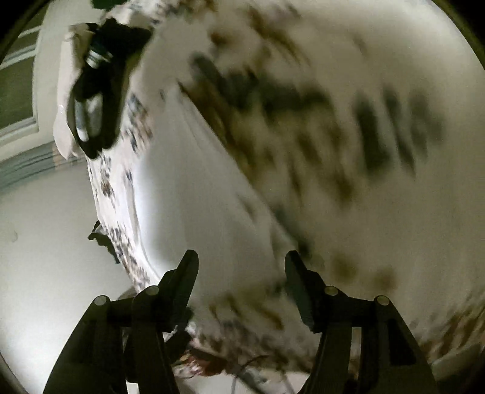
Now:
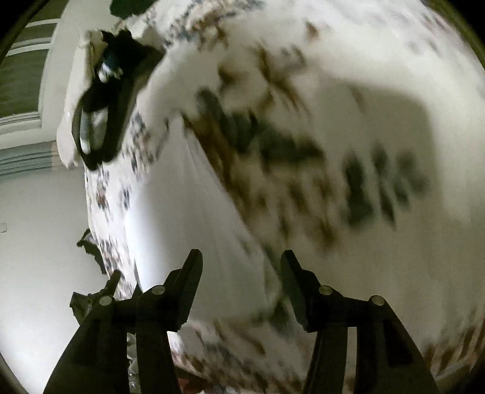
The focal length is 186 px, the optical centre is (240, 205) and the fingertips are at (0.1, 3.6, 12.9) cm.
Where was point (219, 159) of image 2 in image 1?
[219, 120]
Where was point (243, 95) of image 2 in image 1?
[238, 54]
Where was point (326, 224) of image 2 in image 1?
[341, 174]
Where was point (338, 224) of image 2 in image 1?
[354, 173]
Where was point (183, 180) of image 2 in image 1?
[183, 147]
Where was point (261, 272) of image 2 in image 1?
[270, 238]
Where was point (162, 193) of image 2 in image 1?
[163, 166]
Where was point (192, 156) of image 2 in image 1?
[190, 122]
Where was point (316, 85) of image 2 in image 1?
[314, 35]
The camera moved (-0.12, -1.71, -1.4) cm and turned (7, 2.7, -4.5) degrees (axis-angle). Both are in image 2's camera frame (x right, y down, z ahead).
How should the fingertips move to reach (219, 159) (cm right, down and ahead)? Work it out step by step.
Match in image 1: (219, 120)
Lens distortion: too large to triangulate
Depth by eye ≈ 19.4 cm
Right of the camera = (x - centre x) * depth / focal length = (219 - 240) * 19.4 / 186 = -2.2 cm
Down from the camera = (y - centre y) * depth / focal length = (159 - 205) * 19.4 / 186 = -4.8 cm
From the fingertips = (right, down, depth) - fingertips = (-2.2, -4.8, 19.4) - (0.1, 3.6, 12.9) = (-2.3, -8.4, 6.5) cm
Between the fingers? no
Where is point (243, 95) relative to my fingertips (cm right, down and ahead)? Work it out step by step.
Match in image 1: (238, 54)
Lens distortion: too large to triangulate
Depth by eye ≈ 16.5 cm
Right of the camera ≈ 0.3 cm
Down from the camera ≈ -11.2 cm
From the fingertips = (right, down, depth) - fingertips = (0.3, -11.2, 16.5) - (0.1, 3.6, 12.9) = (0.2, -14.8, 3.6) cm
Between the fingers? no
